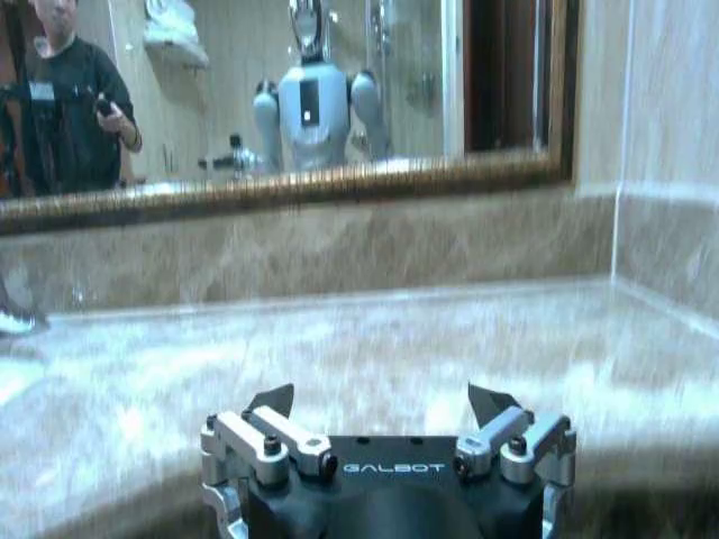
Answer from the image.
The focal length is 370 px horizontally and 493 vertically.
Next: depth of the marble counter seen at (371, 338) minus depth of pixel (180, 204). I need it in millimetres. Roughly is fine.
-162 millimeters

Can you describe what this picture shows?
A robot's gripper is held over a marble bathroom counter, with a framed mirror behind it reflecting the robot and a person in dark clothing.

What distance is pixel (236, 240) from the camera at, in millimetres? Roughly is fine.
686 millimeters

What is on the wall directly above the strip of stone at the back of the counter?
A framed mirror

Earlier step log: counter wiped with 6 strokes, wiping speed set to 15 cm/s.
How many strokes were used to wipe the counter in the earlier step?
The counter was wiped with 6 strokes.

